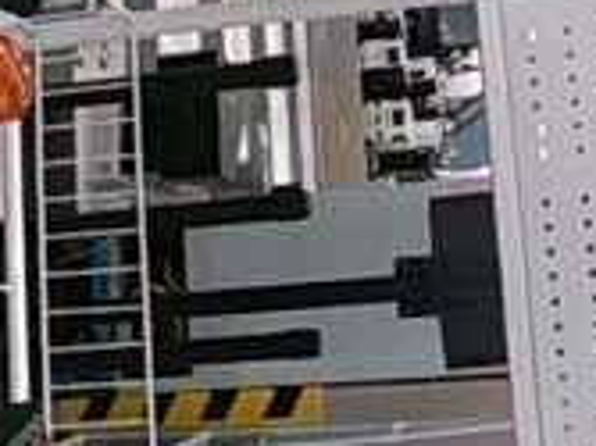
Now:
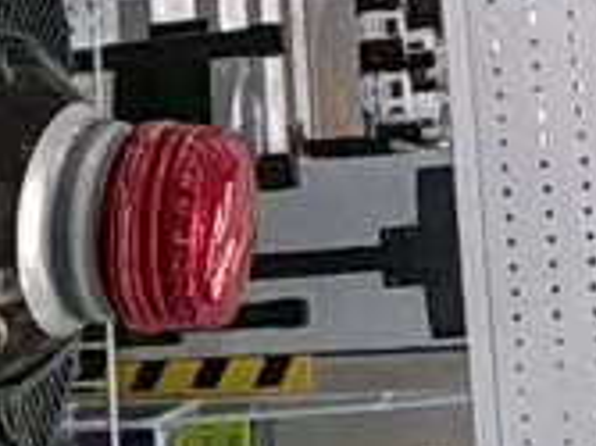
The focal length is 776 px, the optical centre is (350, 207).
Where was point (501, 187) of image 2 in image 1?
[542, 222]
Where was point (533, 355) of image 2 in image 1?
[578, 389]
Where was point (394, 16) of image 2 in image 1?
[395, 44]
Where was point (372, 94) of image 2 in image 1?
[375, 122]
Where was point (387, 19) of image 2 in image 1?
[388, 48]
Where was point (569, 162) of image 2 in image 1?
out of view
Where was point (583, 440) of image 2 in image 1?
out of view
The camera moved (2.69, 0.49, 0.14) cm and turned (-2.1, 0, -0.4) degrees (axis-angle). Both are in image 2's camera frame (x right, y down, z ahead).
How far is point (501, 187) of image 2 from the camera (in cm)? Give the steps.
In image 1: (542, 222)
Lens distortion: small
Without the rotation = (542, 222) rotated by (2.1, 0, 0.4) degrees = (542, 195)
Shift in x = 542 - 501 = 41 px
Pixels from centre = 542 - 350 = 192 px
Depth = (focal length * move right - pixels from centre * move ahead) / shift = (776 * 2.69 - 192 * 0.14) / 41 = (2087.44 - 26.88) / 41 = 2060.56 / 41 = 50.3 cm
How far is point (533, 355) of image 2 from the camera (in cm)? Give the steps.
In image 1: (578, 389)
Lens distortion: small
Without the rotation = (578, 389) rotated by (2.1, 0, 0.4) degrees = (575, 361)
Shift in x = 575 - 533 = 42 px
Pixels from centre = 575 - 350 = 225 px
Depth = (focal length * move right - pixels from centre * move ahead) / shift = (776 * 2.69 - 225 * 0.14) / 42 = (2087.44 - 31.5) / 42 = 2055.94 / 42 = 49.0 cm
